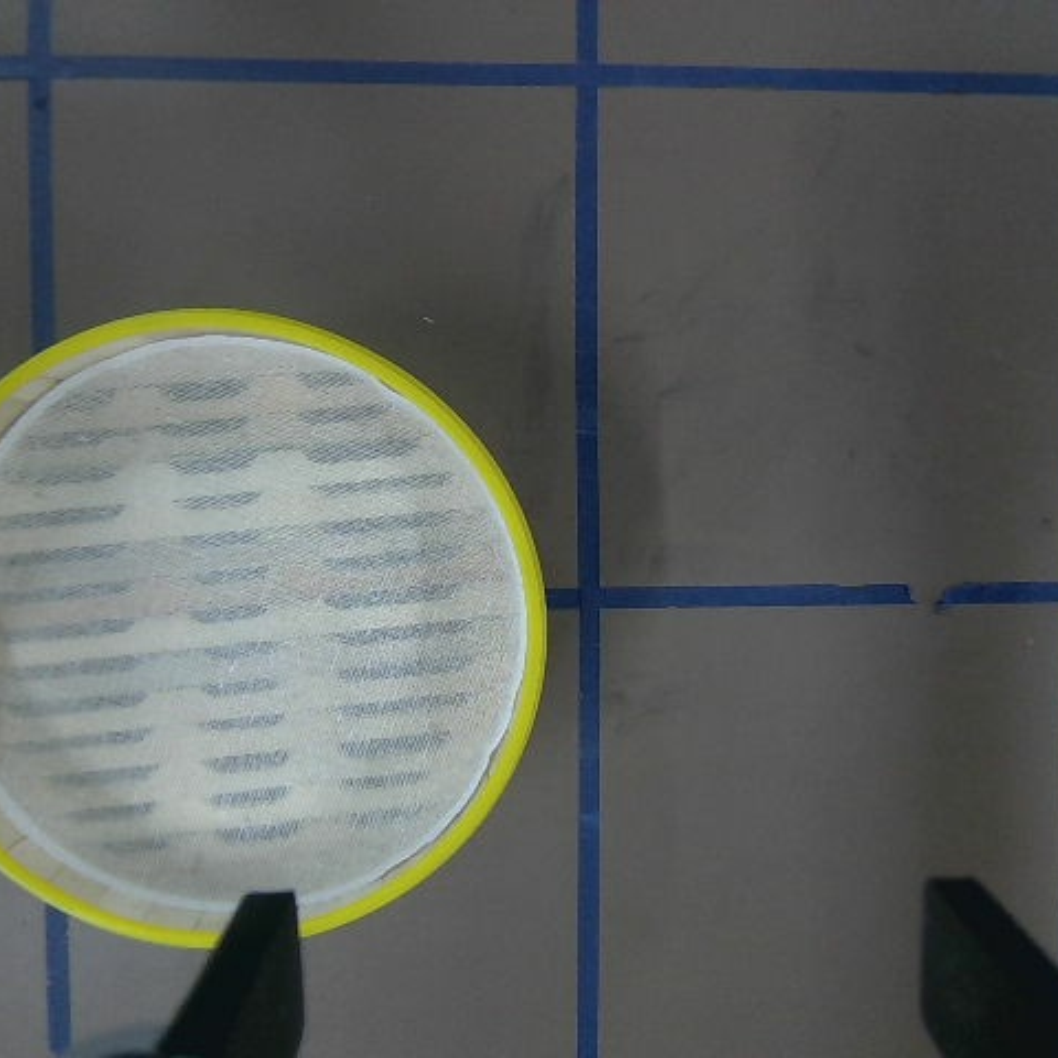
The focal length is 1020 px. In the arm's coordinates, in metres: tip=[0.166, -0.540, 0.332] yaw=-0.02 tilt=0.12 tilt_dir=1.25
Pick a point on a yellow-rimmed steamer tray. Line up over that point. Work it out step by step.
Yellow-rimmed steamer tray: at (217, 611)
Spot straight below the gripper: (540, 693)
Offset right in the picture: about -0.130 m
Offset up in the picture: about 0.033 m
Picture right, in the arm's axes = (cos(yaw), sin(yaw)) = (cos(-0.02), sin(-0.02)) = (1.000, -0.020)
Picture up, in the arm's axes = (-sin(yaw), cos(yaw)) = (0.020, 1.000)
Move = offset right * picture right + offset up * picture up = -0.130 * (1.000, -0.020) + 0.033 * (0.020, 1.000) = (-0.129, 0.036) m
Target = tip + move = (0.166, -0.540) + (-0.129, 0.036) = (0.037, -0.504) m
Distance to move = sqrt((-0.129)^2 + 0.036^2) = 0.134 m
Lined up before moving (within 0.02 m)? 0.134 >= 0.02, so no
